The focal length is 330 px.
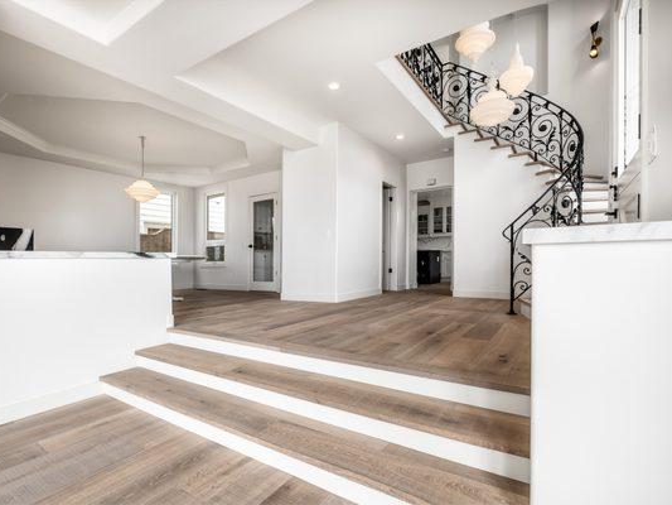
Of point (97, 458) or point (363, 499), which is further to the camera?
point (97, 458)

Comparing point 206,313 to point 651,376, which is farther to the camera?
point 206,313

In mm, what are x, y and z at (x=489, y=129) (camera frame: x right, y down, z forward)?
(2575, -2053, 5442)

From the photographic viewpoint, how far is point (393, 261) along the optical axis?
6.83 meters

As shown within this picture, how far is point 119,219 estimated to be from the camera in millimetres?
7154

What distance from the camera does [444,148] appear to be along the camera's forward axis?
6.11 meters

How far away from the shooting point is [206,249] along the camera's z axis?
27.5 ft

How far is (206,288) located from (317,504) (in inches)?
305

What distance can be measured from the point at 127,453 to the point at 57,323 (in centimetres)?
121

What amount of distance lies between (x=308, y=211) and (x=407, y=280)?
3074mm

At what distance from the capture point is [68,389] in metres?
2.40

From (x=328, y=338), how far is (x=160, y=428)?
121cm

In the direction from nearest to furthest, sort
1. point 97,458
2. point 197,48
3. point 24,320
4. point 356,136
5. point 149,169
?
point 97,458 < point 24,320 < point 197,48 < point 356,136 < point 149,169

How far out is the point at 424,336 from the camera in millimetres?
2643

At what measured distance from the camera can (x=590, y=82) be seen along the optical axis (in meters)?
5.51

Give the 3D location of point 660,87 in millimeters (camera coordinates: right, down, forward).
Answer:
(1339, -679, 1330)

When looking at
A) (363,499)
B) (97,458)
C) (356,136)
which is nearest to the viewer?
(363,499)

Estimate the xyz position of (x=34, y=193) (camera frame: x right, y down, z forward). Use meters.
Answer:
(-5.45, -1.06, 6.10)

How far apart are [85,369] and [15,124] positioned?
15.5 ft

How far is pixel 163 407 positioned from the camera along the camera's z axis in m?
2.10

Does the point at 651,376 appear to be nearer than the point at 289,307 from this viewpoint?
Yes

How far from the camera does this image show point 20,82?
11.7 ft

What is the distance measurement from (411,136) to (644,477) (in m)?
5.31
